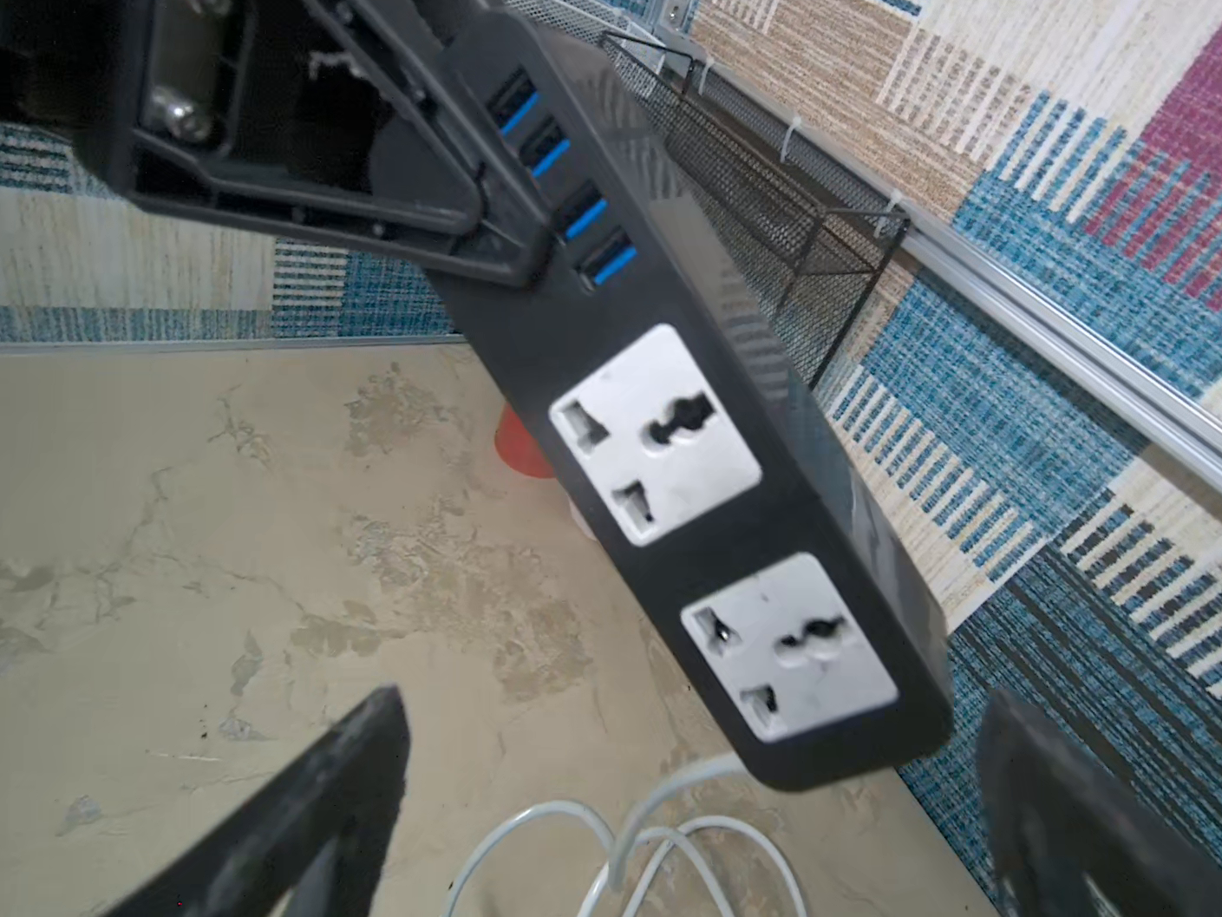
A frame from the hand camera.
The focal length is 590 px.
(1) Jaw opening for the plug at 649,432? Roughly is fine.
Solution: To fit around the plug at 649,432, the fingers should spread 3 cm.
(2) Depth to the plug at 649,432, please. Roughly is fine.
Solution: In this image, the depth of the plug at 649,432 is roughly 12 cm.
